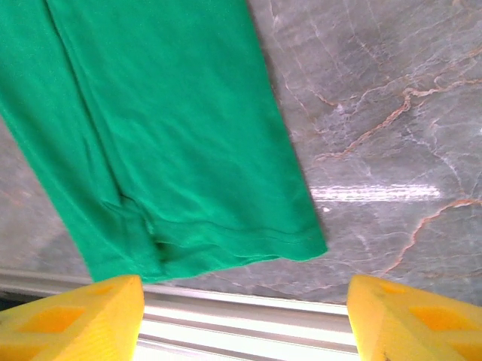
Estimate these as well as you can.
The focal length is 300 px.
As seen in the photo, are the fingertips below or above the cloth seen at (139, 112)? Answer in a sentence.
The fingertips appear below the cloth seen at (139, 112) in the photo.

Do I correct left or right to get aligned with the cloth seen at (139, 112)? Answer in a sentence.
With the gripper as reference, the cloth seen at (139, 112) sits to the left.

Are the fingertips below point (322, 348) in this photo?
No.

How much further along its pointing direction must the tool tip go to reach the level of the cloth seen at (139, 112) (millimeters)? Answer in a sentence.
In the gripper's forward direction, the gap from the tips to the cloth seen at (139, 112) measures 133 mm.

